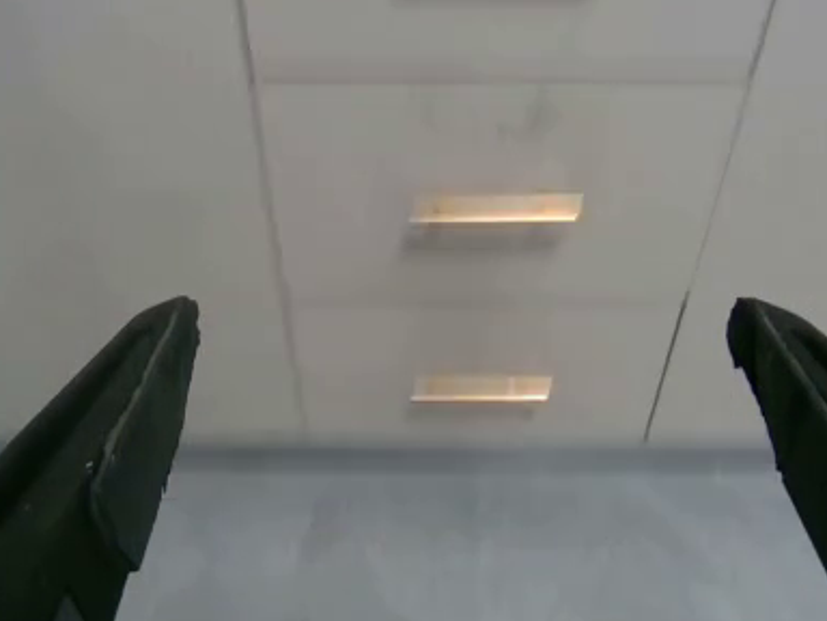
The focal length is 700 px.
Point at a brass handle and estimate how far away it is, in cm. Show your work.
Position in the image: (442, 389)
Endpoints: (412, 390), (550, 390)
Size in the image = 550 - 412 = 138 px
Real size ~ 15.6 cm
Distance from the camera = focal length * real size / size in the image = 700 * 15.6 / 138 = 79.1 cm
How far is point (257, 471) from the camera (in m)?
0.854
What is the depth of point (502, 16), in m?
0.520
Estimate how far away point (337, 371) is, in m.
0.778
